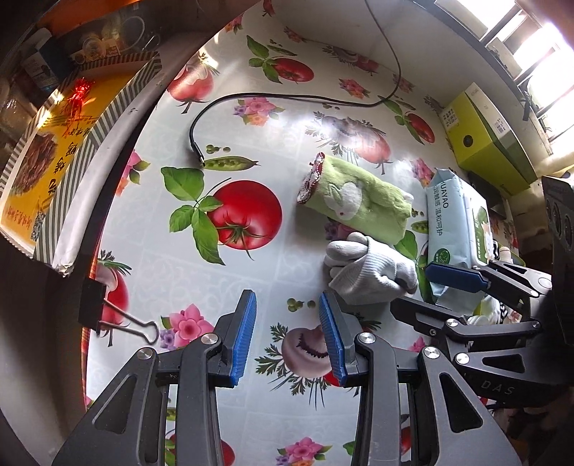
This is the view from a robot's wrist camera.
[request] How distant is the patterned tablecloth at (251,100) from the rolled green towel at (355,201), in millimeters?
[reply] 179 millimeters.
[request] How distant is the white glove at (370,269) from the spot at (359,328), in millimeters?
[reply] 83 millimeters.
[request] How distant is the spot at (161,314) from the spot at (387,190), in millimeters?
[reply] 237 millimeters.
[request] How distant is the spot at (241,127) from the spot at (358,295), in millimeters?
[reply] 210 millimeters.
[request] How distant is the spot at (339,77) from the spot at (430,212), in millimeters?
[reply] 259 millimeters.
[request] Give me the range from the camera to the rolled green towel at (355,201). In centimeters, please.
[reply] 19.3 centimeters.
